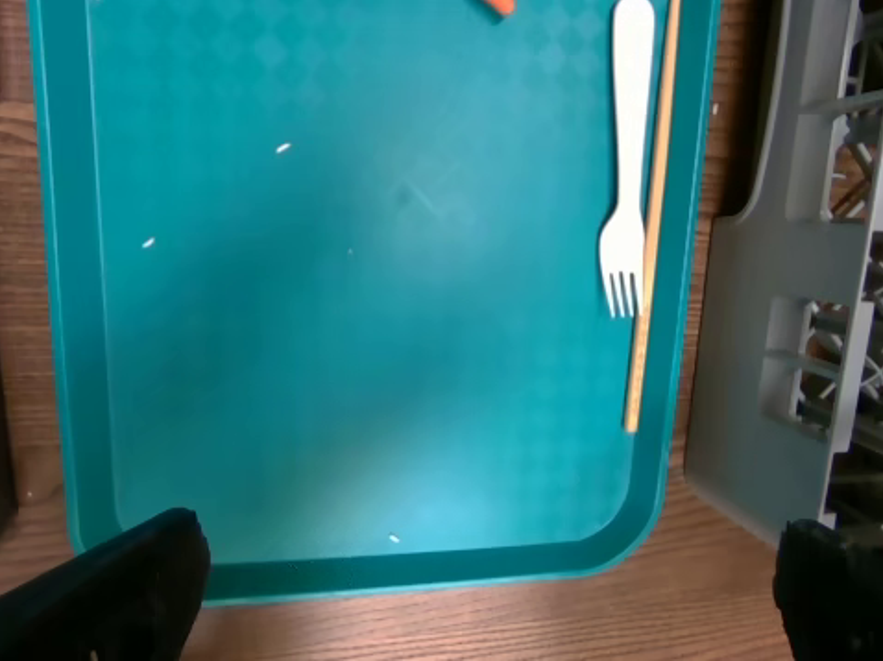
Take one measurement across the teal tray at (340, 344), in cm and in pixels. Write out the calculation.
Actual size ≈ 30.2 cm
Edge pixels: (52, 300), (686, 300)
Apparent size = 686 − 52 = 634 px
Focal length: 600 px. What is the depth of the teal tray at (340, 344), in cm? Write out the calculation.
Depth = focal length × actual size ÷ apparent size = 600 × 30.2 ÷ 634 = 28.6 cm
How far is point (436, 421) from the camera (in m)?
0.319
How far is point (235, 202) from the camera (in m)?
0.278
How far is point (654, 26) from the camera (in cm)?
30.3
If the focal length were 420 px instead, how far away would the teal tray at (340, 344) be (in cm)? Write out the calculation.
Depth = focal length × actual size ÷ apparent size = 420 × 30.2 ÷ 634 = 20.0 cm
